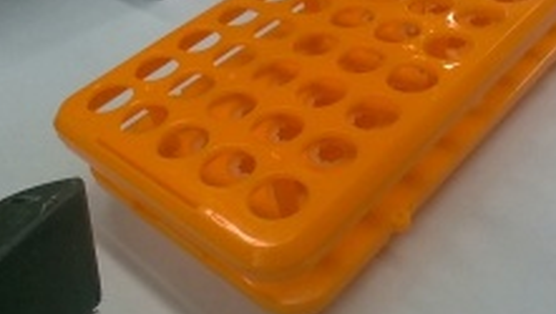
1. Which is the more distant of the orange rack @ (345, 91) and the spot at (109, 74)? Answer 'None' if you can't see it.
the spot at (109, 74)
2. Guess how far the spot at (464, 249) is from the lens.
approximately 19 cm
